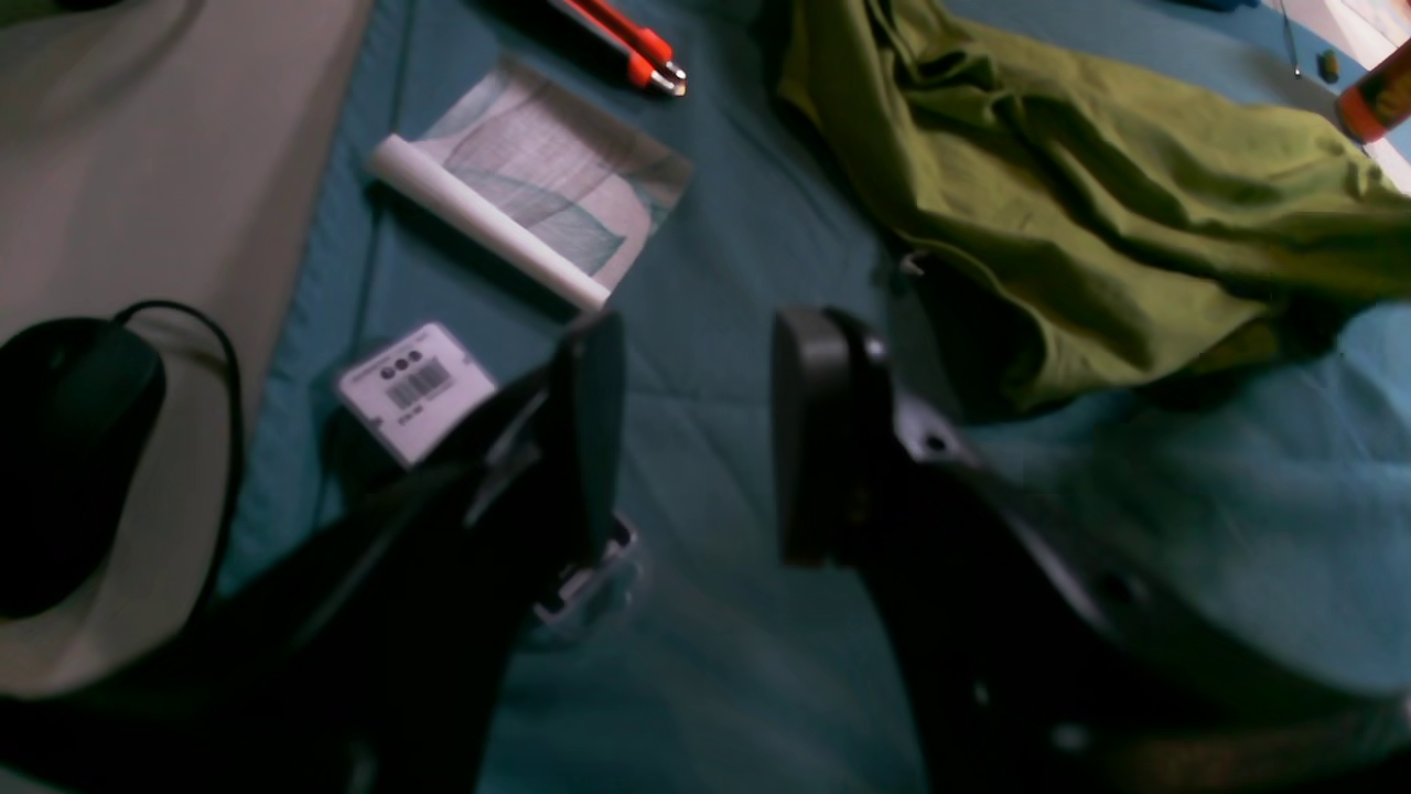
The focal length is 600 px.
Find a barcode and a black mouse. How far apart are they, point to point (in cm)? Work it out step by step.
Barcode: at (428, 378), depth ≈ 23.8 cm
Black mouse: at (81, 371), depth ≈ 21.3 cm
Gap in the image plane ≈ 11.6 cm
Depth gap = 23.8 - 21.3 = 2.5 cm
Distance = √(gap in the image plane² + depth gap²) = √(11.6² + 2.5²) = 11.9 cm
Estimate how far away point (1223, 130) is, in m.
0.415
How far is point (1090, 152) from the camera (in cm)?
37.1
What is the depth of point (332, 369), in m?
0.243
